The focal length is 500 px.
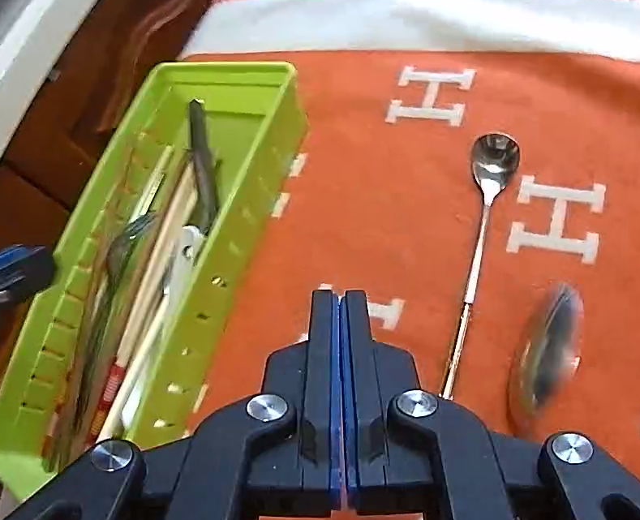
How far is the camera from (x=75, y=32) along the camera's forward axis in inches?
15.67

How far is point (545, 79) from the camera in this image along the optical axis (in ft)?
0.85

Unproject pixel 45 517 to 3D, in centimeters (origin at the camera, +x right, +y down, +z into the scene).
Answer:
(-4.0, 4.0, 5.9)

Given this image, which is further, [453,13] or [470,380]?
[453,13]

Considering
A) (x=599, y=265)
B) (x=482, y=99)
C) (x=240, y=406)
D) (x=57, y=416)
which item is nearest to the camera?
(x=240, y=406)

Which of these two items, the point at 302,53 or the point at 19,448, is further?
the point at 302,53

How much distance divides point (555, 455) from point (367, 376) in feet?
0.12

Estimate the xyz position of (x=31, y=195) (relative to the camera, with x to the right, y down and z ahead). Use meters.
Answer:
(-0.265, -0.051, 0.398)

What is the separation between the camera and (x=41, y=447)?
28.9cm

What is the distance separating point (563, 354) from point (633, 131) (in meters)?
0.13

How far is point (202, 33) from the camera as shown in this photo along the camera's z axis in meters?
0.40

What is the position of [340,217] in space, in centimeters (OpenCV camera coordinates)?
(1.1, -2.3, 27.8)

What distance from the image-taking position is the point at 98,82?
0.45 metres

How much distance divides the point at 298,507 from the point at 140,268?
0.833ft

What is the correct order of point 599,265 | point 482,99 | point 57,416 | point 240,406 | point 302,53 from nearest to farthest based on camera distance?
point 240,406 < point 599,265 < point 482,99 < point 57,416 < point 302,53

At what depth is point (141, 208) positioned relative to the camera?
1.082 feet

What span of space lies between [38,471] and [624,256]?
368 mm

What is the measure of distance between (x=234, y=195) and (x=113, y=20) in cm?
32.8

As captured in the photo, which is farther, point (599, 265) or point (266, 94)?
point (266, 94)

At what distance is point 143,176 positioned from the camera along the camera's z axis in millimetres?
332

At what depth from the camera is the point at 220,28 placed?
38.8 cm

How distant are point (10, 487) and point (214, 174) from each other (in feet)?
0.77

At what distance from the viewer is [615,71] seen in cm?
23.8
